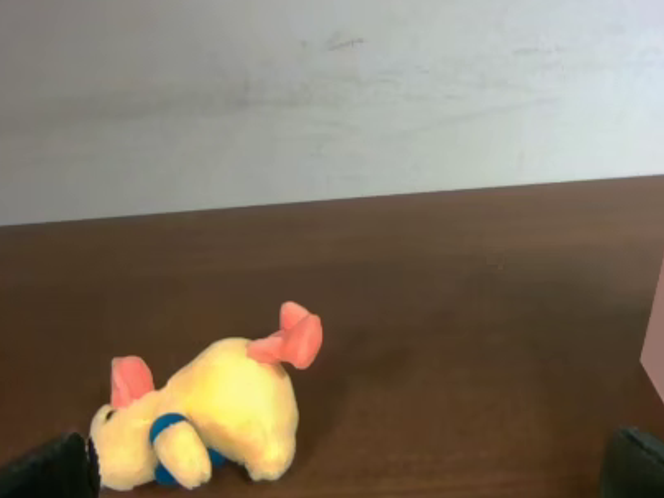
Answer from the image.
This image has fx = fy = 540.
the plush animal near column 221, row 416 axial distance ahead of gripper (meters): 0.149
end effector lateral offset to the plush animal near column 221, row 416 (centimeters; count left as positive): +6.9
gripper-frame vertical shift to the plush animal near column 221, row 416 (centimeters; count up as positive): -12.2
